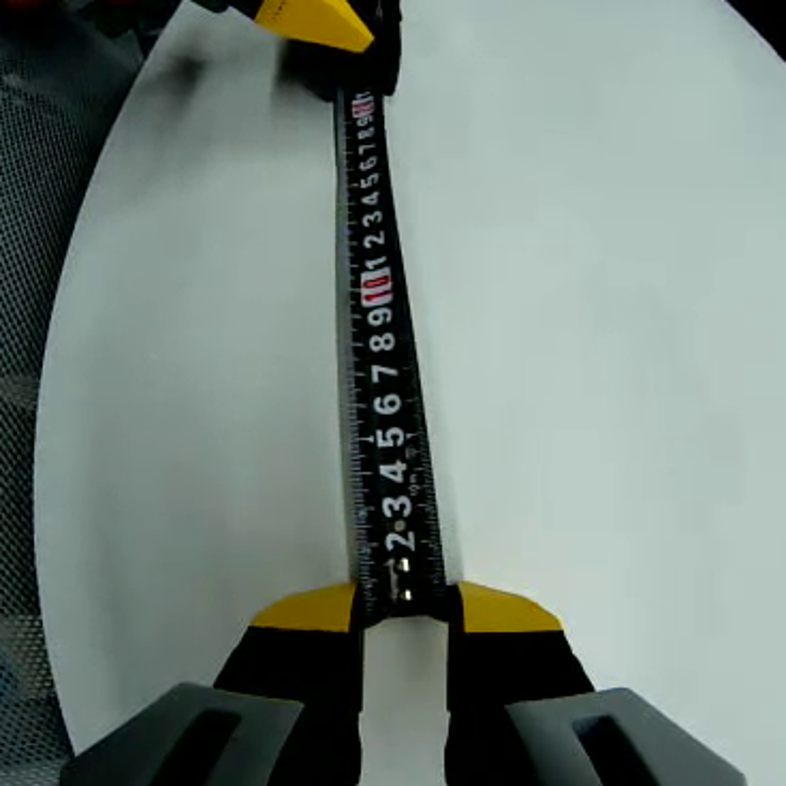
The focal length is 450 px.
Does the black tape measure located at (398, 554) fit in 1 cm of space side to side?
no
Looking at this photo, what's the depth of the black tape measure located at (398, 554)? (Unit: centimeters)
approximately 11.1 cm
